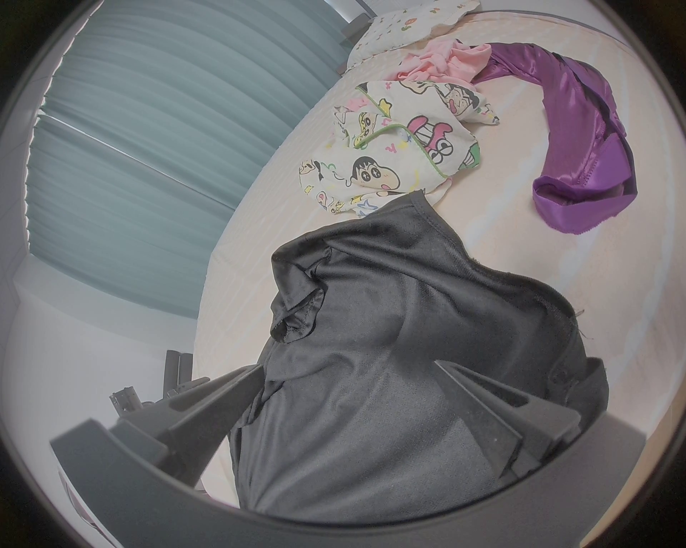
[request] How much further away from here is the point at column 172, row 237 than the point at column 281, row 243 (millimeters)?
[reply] 917mm
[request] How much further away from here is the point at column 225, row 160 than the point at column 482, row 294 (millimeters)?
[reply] 988mm
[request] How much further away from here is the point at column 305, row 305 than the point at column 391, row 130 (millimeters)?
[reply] 91mm
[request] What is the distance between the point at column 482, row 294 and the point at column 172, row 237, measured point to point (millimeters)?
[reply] 2040mm
